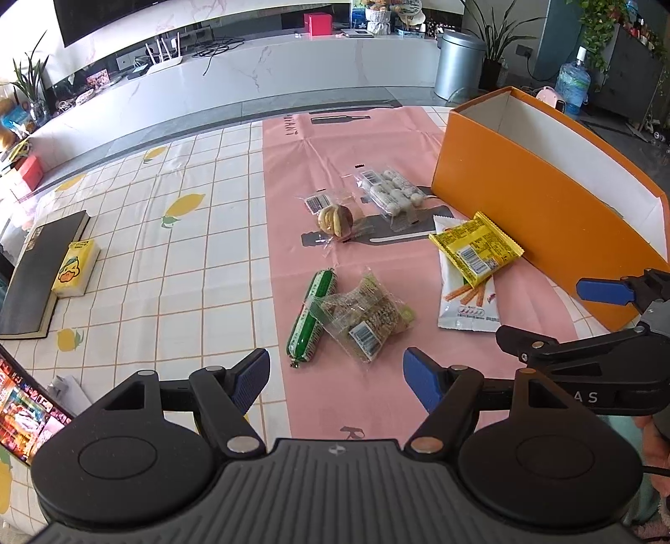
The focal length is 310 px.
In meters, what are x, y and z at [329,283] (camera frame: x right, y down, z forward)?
(-0.006, 0.003, 0.271)

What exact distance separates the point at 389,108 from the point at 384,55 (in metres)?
1.26

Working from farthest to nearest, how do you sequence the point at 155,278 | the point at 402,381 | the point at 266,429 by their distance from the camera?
the point at 155,278
the point at 402,381
the point at 266,429

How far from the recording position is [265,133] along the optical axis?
45.3 centimetres

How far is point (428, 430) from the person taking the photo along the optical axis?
65mm

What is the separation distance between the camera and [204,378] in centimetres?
9.0

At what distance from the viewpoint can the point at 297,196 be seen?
36.3 cm

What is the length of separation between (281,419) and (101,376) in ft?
0.62

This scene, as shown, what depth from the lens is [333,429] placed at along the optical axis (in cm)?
21.9

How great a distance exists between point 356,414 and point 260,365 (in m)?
0.13

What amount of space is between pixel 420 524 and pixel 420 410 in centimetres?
20.4

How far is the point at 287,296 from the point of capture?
0.29m

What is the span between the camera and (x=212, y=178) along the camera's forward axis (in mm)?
390

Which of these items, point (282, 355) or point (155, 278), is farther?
point (155, 278)

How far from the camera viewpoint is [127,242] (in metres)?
0.33

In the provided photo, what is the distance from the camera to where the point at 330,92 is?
57.39 inches

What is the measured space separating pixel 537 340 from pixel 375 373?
5.21 inches

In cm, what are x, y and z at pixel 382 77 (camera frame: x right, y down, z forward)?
(25.6, -113.3, 146.9)

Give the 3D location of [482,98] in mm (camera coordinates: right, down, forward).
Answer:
(181, -227, 312)

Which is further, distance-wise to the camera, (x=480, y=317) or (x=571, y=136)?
(x=571, y=136)

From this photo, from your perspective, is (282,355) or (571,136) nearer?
(282,355)

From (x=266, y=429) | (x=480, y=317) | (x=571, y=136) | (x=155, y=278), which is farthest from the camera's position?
(x=571, y=136)

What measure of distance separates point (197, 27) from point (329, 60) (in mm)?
779
